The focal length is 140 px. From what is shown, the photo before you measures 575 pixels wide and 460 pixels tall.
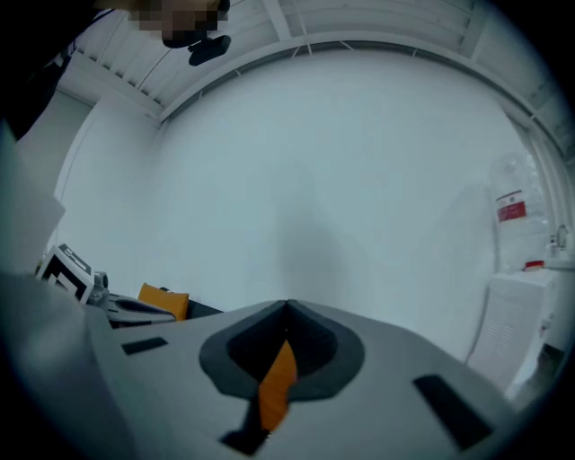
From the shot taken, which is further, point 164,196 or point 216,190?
point 164,196

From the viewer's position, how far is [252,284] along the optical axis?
53.7cm

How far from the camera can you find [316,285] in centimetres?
46.5

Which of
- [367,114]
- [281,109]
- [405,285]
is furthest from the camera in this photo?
[281,109]

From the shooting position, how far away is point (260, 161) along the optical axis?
59.2 cm

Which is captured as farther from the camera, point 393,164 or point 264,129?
point 264,129

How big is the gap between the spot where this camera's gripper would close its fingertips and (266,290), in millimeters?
457

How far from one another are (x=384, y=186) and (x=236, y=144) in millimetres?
765

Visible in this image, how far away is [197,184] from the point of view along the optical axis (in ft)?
2.368

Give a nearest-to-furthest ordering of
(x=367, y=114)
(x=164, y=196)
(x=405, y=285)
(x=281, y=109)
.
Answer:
(x=405, y=285)
(x=367, y=114)
(x=281, y=109)
(x=164, y=196)

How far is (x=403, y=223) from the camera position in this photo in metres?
0.395

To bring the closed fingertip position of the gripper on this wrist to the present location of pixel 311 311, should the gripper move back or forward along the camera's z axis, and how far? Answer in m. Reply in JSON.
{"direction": "back", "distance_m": 0.022}

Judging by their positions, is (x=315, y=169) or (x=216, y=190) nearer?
(x=315, y=169)

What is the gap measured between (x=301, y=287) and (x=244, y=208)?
41.0cm

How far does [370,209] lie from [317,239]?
0.716 feet

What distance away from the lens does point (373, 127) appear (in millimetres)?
448

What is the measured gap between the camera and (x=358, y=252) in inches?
17.17

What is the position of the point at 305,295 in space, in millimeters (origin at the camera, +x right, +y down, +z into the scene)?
(56, 231, 472)

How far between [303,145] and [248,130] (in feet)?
1.219

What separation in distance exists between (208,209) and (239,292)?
1.489 ft

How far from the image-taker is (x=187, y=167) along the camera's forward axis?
2.595 ft

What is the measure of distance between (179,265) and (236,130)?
900 mm

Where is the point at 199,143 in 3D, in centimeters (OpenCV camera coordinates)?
(-67.3, -66.1, 79.1)

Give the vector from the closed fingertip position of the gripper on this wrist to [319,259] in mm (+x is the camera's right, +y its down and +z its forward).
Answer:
(113, 43, 366)

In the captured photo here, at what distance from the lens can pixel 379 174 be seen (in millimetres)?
433

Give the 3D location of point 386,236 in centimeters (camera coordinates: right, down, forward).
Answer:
(33.5, 1.5, 41.1)

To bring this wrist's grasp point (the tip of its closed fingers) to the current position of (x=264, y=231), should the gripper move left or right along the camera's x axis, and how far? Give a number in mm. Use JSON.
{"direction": "left", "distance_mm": 95}
